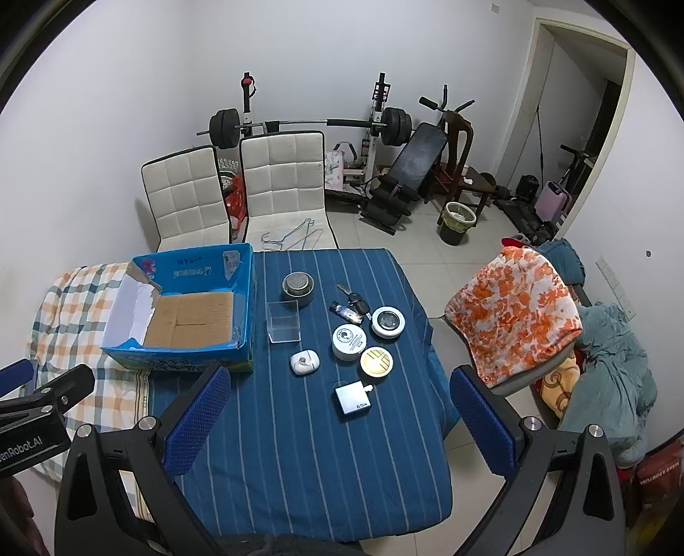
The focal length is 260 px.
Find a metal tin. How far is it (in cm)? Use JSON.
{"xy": [298, 289], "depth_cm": 56.8}
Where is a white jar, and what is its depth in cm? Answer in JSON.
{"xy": [349, 341], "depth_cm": 51.8}
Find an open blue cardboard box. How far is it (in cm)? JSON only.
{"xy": [188, 312], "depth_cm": 56.0}
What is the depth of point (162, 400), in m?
0.42
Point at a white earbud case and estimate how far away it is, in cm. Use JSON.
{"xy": [305, 362], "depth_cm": 50.2}
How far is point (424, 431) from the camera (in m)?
0.44
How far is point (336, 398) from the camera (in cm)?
47.8
